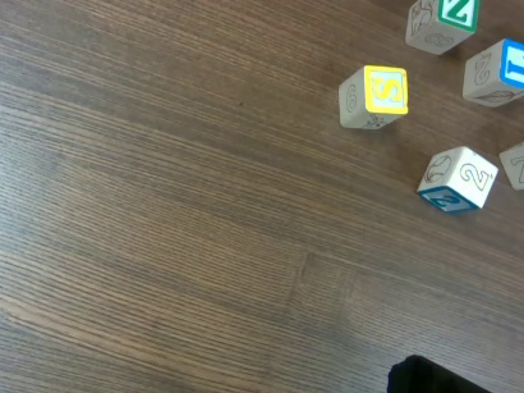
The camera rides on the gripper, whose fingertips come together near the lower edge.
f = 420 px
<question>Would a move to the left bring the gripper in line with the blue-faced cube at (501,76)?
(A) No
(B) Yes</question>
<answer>(A) No</answer>
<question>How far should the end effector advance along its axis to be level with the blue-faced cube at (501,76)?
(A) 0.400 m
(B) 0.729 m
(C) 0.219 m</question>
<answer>(C) 0.219 m</answer>
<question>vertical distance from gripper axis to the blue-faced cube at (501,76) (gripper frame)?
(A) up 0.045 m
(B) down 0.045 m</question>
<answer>(A) up 0.045 m</answer>
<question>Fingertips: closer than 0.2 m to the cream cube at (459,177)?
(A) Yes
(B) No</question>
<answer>(B) No</answer>
